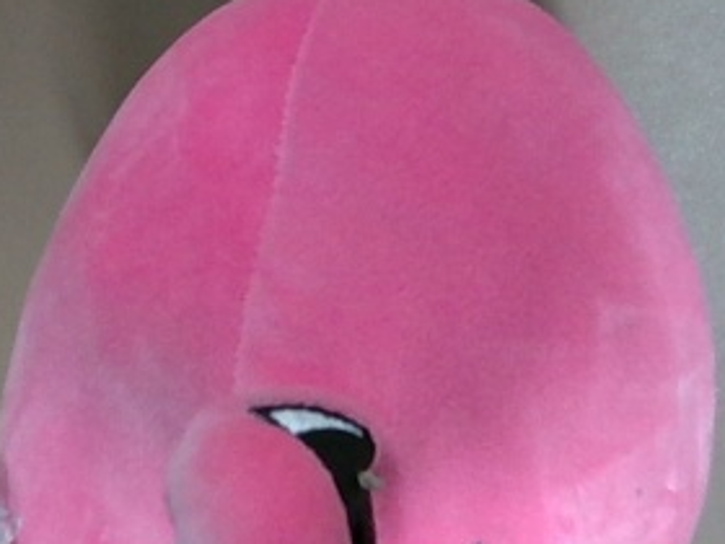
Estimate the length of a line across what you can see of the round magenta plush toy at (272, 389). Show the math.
Actual span ≈ 14.4 cm
Endpoints: (1, 515), (673, 203)
Span in the image = √((673 − 1)² + (515 − 203)²) = 741 px
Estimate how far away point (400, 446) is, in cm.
15.2
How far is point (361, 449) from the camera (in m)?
0.148
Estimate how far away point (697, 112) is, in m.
0.301
